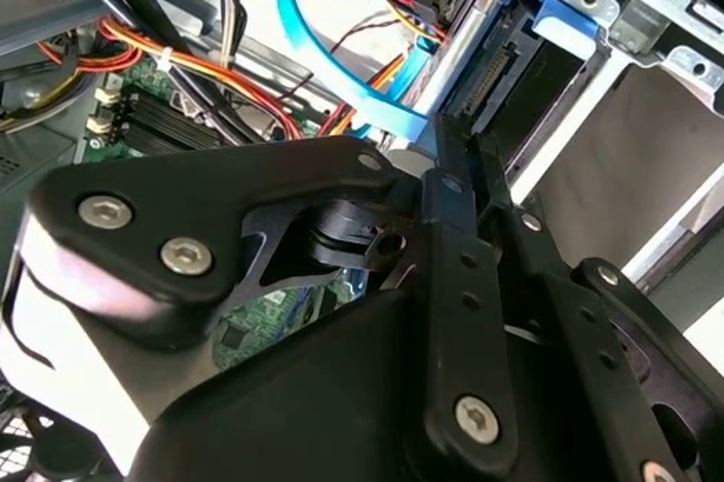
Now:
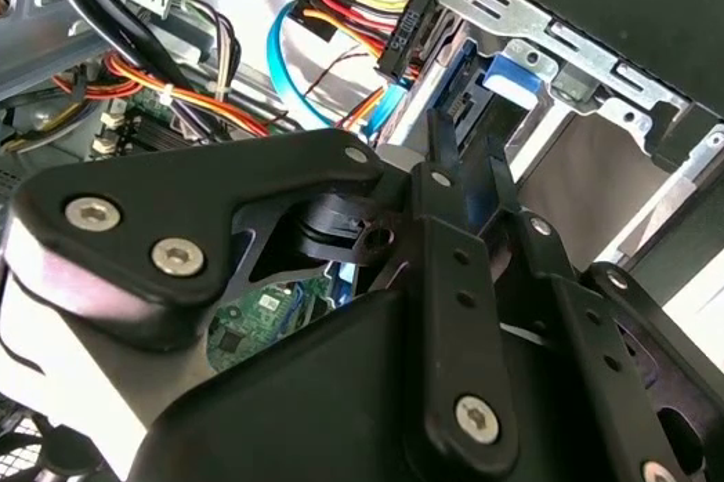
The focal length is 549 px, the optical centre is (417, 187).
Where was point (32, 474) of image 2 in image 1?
[21, 477]
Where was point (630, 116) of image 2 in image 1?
[700, 68]
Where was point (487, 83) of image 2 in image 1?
[536, 28]
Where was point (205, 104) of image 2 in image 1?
[207, 70]
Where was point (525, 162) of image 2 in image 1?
[572, 128]
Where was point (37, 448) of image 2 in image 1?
[28, 449]
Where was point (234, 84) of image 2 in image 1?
[238, 57]
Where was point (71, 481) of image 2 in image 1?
out of view
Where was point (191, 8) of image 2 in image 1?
out of view
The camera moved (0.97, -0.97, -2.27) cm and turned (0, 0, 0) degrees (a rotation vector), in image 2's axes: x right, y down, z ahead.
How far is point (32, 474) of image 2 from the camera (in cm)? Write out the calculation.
Same point in image 1: (21, 477)
Lens distortion: small
Without the rotation = (21, 477) rotated by (0, 0, 0) degrees = (21, 477)
Parallax in x = 21 - 32 = -11 px
Pixels from centre = 21 - 417 = -396 px
Depth = (focal length * move right - pixels from centre * move ahead) / parallax = (549 * 0.97 - (-396) * (-2.27)) / (-11) = (532.53 - 898.92) / (-11) = -366.39 / (-11) = 33.3 cm
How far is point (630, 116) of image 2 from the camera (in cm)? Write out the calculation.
Same point in image 1: (700, 68)
Lens distortion: small
Without the rotation = (700, 68) rotated by (0, 0, 0) degrees = (700, 68)
Parallax in x = 700 - 630 = 70 px
Pixels from centre = 700 - 417 = 283 px
Depth = (focal length * move right - pixels from centre * move ahead) / parallax = (549 * 0.97 - 283 * (-2.27)) / 70 = (532.53 - (-642.41)) / 70 = 1174.94 / 70 = 16.8 cm
